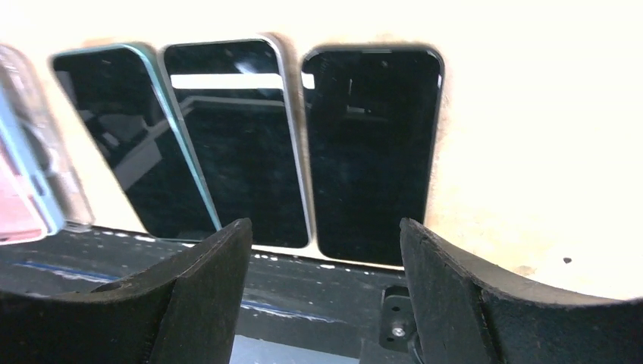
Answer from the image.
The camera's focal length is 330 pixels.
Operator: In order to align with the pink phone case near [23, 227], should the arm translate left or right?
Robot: left
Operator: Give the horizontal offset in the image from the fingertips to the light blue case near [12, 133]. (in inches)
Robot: 8.6 left
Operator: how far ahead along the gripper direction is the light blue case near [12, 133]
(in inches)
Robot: 4.0
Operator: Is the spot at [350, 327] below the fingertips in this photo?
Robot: yes
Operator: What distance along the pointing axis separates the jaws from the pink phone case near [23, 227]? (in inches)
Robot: 3.0
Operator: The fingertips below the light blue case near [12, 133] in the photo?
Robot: yes
